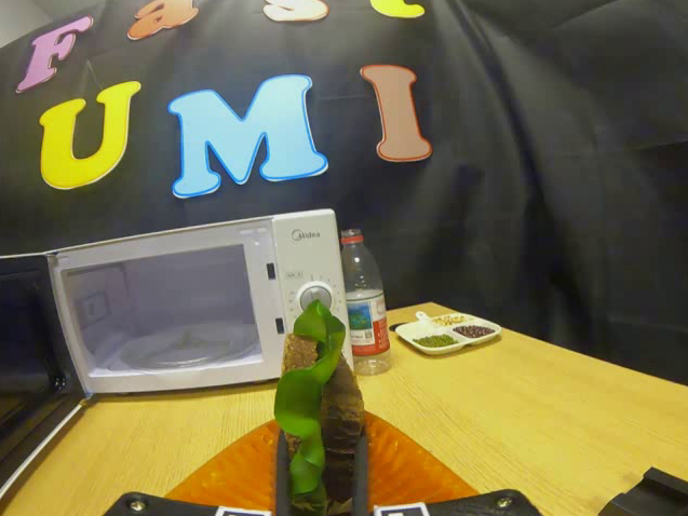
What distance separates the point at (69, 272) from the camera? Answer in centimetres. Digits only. 38.2
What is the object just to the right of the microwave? It is a clear plastic bottle with a red cap.
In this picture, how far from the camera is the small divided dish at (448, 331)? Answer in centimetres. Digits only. 56.5
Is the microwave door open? Yes, it is open.
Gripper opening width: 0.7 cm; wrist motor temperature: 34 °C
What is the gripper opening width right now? The gripper opening width is 0.7 cm.
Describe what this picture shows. A gripper holds a brown item with a wavy green strip over a wooden table, with kitchen items set in front of a black cloth decorated with colourful letters.
